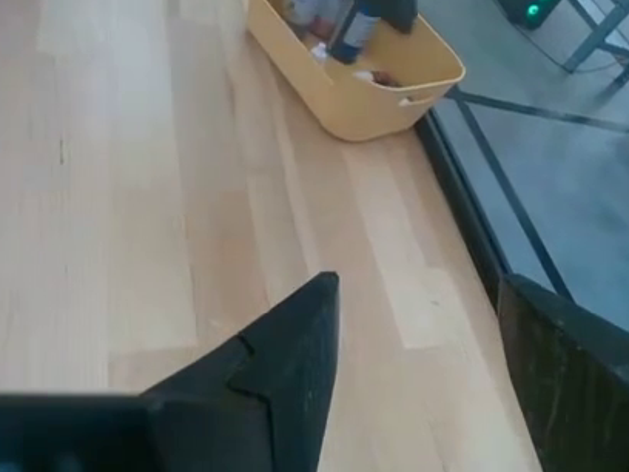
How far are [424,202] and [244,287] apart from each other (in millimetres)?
198

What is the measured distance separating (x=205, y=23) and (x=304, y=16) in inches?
3.70

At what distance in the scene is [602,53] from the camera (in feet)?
10.209

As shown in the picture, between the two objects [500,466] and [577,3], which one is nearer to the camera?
[500,466]

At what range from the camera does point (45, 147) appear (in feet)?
1.119

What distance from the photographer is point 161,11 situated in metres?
0.464

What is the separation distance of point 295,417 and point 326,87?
38.2cm

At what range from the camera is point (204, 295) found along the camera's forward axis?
0.323 meters

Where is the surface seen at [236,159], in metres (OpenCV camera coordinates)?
(-0.059, -0.060, 0.397)

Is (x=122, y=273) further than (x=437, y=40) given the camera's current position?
No

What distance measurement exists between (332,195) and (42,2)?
0.278 meters

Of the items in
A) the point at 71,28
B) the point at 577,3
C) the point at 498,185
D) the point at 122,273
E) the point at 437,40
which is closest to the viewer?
the point at 122,273

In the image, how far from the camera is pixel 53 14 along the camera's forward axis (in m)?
0.411

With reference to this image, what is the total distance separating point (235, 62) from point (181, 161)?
138 mm

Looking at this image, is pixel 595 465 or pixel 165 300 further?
pixel 165 300

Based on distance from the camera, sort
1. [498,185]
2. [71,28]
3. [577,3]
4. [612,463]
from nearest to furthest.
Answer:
[612,463], [71,28], [498,185], [577,3]

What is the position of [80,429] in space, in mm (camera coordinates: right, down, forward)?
(-16, 13, 37)

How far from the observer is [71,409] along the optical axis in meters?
0.038

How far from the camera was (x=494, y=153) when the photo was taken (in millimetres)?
2146

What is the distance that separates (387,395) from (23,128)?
29.5 centimetres

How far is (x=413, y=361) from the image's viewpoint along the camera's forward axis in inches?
13.87

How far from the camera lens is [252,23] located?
0.476m

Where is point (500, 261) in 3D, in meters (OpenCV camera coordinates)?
(0.163, 0.022, 0.423)
